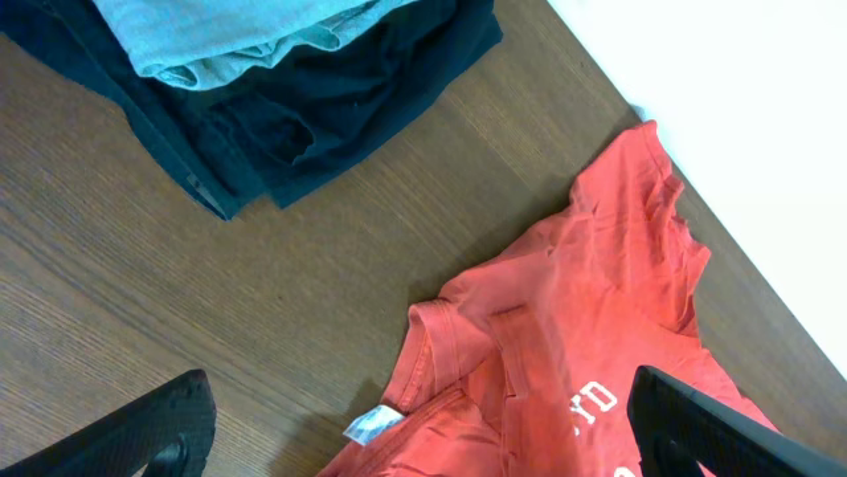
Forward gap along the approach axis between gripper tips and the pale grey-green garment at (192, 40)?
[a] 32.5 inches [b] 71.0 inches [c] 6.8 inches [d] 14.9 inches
[c] 6.8 inches
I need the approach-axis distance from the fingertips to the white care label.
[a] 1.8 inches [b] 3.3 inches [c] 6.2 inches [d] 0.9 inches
[c] 6.2 inches
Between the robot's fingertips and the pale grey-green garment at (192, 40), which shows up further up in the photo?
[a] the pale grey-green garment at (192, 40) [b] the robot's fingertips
[a] the pale grey-green garment at (192, 40)
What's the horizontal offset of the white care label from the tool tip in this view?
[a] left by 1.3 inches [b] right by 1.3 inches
[a] left by 1.3 inches
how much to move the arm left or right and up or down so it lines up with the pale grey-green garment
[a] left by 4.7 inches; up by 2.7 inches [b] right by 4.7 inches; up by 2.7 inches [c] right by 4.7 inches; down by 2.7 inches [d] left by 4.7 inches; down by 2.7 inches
[a] left by 4.7 inches; up by 2.7 inches
